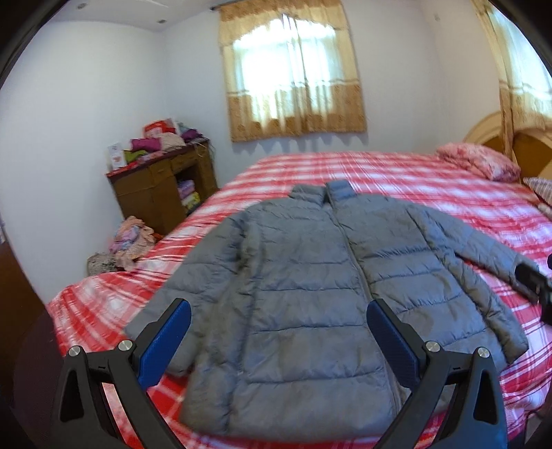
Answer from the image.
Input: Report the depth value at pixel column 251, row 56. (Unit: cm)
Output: 166.1 cm
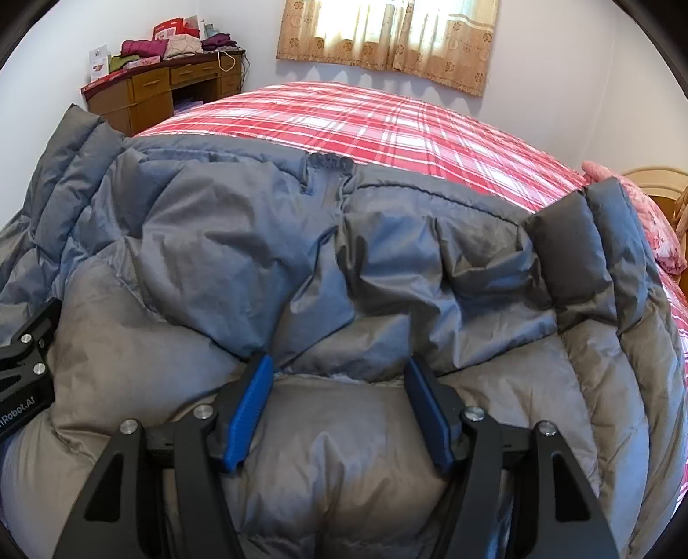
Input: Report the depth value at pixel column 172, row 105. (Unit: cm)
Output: 111.4 cm
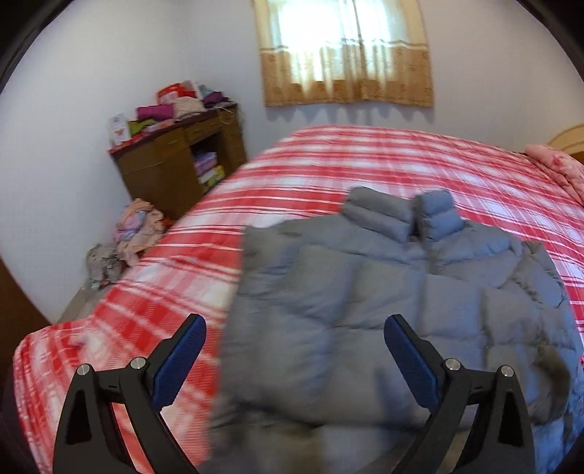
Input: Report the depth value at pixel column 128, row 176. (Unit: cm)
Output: 131.4 cm
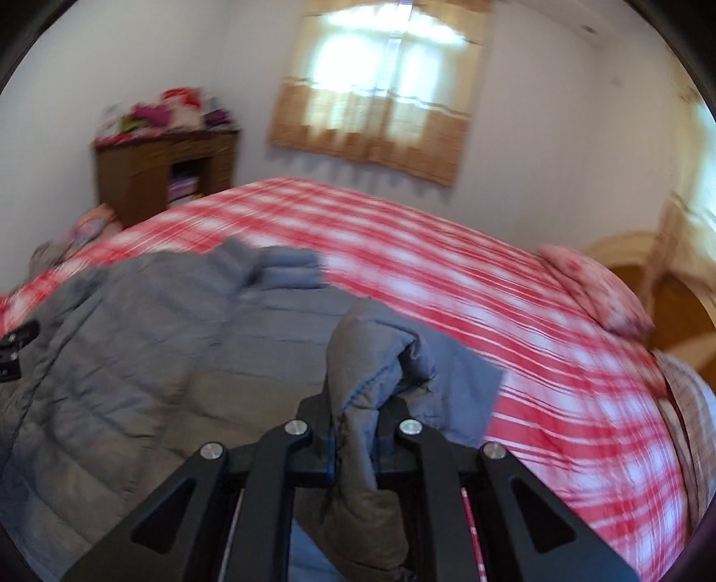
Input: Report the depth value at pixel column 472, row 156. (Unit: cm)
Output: 164.5 cm
